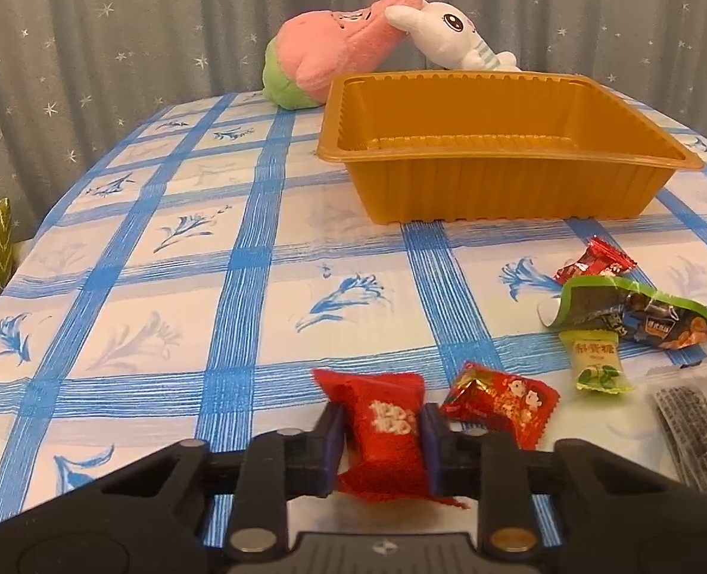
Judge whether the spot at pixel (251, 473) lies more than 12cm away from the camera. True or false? false
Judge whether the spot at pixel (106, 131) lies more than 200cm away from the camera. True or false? false
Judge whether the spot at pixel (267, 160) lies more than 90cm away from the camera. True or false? false
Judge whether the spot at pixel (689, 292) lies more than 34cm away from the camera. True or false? false
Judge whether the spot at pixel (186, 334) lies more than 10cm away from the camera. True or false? true
